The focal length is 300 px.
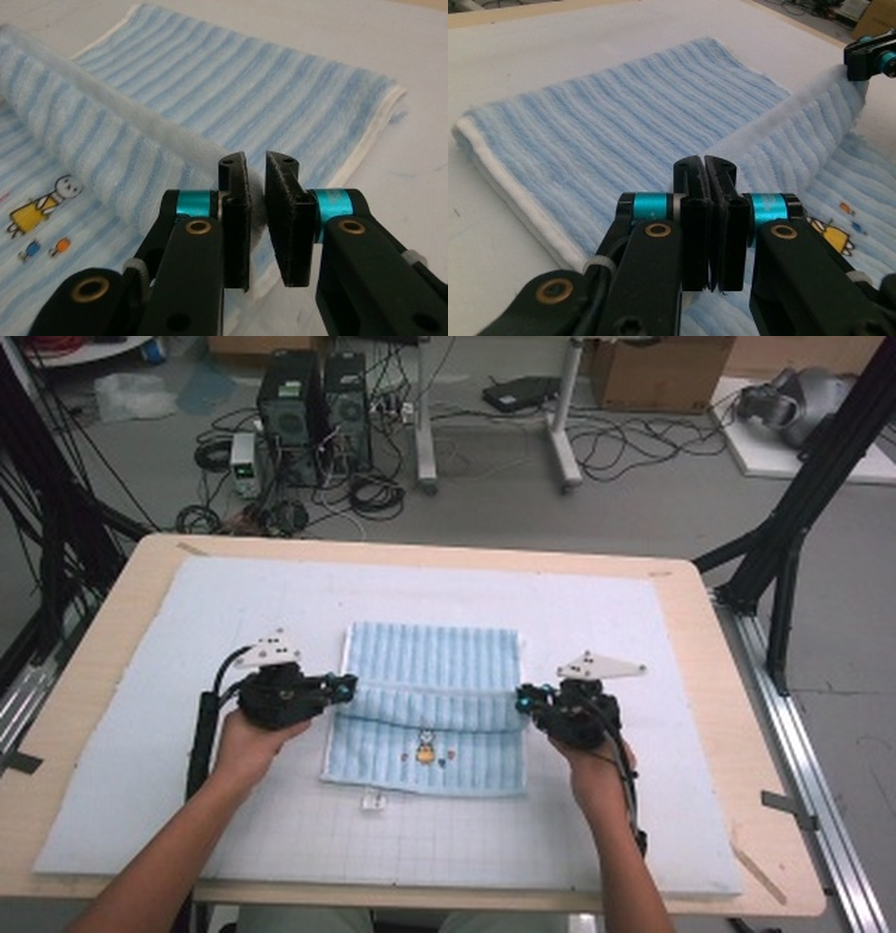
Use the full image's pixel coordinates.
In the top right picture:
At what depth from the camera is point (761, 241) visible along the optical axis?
0.07 m

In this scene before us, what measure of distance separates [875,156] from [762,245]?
0.26m

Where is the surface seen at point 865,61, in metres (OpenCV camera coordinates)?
(0.149, -0.083, 0.232)

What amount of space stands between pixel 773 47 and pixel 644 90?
0.23 metres

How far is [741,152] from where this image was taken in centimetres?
17.8

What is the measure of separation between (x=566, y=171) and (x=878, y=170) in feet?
0.83

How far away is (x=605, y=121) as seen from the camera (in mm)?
229

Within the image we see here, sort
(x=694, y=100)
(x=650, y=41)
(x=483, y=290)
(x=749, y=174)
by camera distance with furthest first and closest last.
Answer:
(x=650, y=41)
(x=694, y=100)
(x=749, y=174)
(x=483, y=290)

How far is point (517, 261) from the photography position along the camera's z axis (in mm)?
145

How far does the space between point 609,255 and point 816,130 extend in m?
0.20

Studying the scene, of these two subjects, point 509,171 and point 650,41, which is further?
point 650,41

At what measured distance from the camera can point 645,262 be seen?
61 millimetres

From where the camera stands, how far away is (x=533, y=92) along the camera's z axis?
234mm

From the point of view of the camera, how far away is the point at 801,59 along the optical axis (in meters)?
0.39

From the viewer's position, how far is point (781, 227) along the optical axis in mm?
73

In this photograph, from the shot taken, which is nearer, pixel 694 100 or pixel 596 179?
pixel 596 179

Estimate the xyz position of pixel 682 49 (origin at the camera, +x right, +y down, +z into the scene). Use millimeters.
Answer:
(11, -129, 331)
